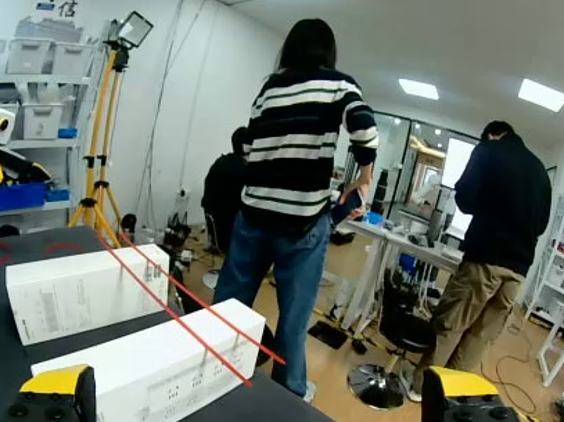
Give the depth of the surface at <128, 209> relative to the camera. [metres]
2.499 m
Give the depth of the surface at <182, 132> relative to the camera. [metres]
2.782 m
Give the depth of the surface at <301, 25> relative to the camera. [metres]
0.878 m
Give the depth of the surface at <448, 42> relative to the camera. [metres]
2.288 m
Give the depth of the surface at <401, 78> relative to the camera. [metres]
3.875 m
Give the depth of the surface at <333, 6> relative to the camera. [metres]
2.415 m
